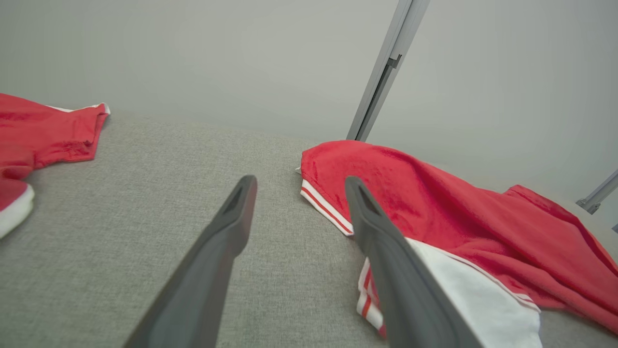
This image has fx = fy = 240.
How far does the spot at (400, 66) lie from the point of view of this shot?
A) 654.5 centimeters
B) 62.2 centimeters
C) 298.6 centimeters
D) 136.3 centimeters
B) 62.2 centimeters
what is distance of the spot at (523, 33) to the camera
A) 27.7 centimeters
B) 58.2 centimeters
B) 58.2 centimeters
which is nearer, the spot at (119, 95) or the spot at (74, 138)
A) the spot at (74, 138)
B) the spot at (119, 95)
A) the spot at (74, 138)
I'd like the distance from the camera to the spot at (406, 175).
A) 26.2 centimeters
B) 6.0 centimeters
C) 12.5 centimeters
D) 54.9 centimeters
A) 26.2 centimeters
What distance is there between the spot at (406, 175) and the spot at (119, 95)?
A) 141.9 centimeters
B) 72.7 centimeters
B) 72.7 centimeters
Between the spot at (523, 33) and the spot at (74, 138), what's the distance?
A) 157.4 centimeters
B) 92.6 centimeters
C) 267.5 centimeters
B) 92.6 centimeters
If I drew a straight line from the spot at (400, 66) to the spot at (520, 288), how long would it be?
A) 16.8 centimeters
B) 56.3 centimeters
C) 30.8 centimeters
B) 56.3 centimeters
